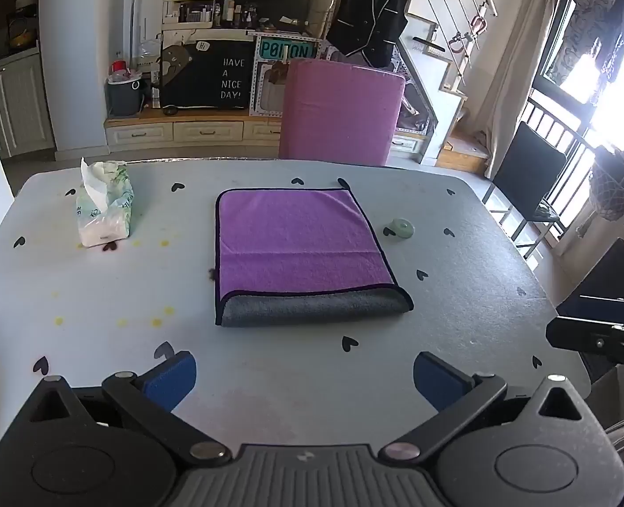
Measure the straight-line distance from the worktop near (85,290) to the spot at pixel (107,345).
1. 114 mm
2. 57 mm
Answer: 1.
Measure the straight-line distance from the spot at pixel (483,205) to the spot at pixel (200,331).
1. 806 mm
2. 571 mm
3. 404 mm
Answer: 1.
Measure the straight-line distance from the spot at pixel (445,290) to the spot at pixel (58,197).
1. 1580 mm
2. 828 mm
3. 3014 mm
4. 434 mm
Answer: 2.
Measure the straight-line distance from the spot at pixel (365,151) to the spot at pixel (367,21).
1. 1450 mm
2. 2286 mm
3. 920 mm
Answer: 3.
